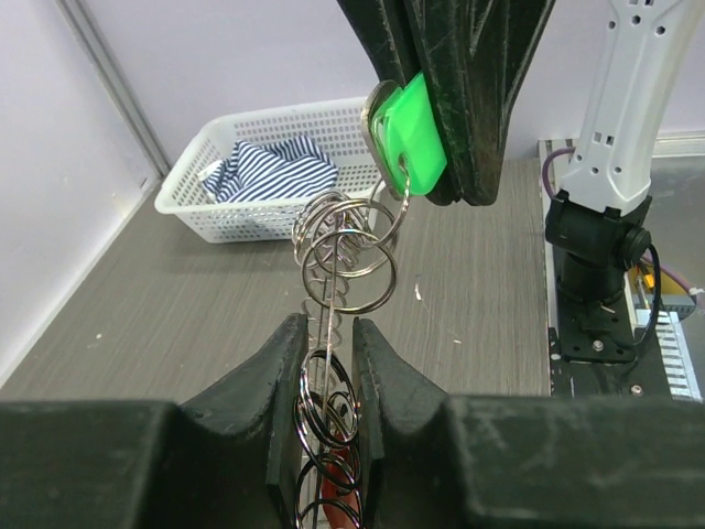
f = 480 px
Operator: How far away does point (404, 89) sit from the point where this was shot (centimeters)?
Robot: 11
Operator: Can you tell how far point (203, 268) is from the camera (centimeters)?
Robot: 72
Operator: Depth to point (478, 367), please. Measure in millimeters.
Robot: 521
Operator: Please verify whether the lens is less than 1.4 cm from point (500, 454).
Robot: Nope.
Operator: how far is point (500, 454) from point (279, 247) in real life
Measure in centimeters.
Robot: 70
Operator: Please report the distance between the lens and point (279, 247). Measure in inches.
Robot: 28
